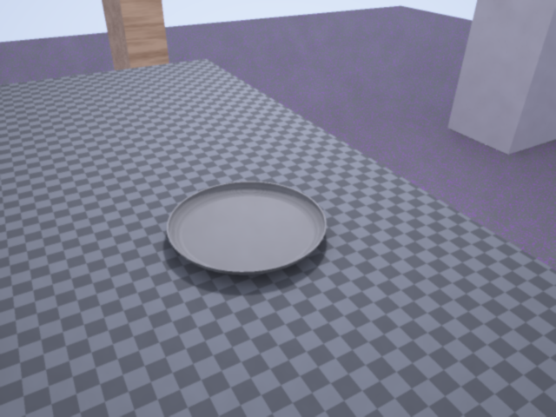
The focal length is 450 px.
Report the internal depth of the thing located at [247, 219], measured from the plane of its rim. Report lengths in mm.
10 mm
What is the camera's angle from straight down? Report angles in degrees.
57 degrees
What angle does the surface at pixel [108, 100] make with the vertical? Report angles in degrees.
90 degrees
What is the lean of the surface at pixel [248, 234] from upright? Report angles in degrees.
90 degrees
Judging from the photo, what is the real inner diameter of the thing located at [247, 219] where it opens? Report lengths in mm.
135 mm
